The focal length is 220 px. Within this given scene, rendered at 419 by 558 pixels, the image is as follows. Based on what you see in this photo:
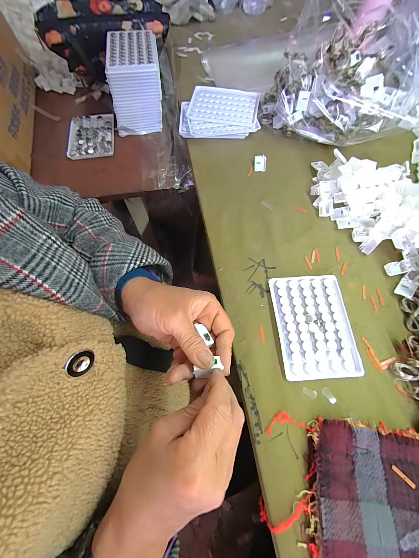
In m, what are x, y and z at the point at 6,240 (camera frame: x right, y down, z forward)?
(-0.154, -0.029, 0.170)

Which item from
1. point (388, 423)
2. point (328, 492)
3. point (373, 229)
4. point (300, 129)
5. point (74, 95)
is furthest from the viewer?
point (74, 95)

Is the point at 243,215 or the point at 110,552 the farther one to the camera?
the point at 243,215

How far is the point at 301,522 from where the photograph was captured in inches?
8.54

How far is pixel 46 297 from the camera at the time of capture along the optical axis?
188 mm

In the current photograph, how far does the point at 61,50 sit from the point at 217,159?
391 millimetres

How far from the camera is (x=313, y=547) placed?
20.8 centimetres

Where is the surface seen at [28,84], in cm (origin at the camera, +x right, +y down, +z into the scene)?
(-41.6, -44.8, 51.6)

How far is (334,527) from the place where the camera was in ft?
0.674

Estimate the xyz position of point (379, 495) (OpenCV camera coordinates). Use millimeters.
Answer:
(164, 208, 216)

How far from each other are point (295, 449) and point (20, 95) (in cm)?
76.9

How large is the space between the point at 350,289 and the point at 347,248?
0.068 m

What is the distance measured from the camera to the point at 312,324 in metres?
0.284

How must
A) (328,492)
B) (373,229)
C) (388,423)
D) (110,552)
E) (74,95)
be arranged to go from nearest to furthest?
(110,552)
(328,492)
(388,423)
(373,229)
(74,95)

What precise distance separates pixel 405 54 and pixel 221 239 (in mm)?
409

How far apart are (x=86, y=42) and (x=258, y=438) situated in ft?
2.405

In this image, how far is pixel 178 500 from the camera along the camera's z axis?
139 millimetres

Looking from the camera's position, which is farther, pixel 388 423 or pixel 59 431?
pixel 388 423

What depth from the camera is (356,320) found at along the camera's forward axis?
296 millimetres

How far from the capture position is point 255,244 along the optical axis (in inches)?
13.23

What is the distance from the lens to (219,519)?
0.789m

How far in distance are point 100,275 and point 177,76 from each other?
1.675ft

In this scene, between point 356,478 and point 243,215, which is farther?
point 243,215
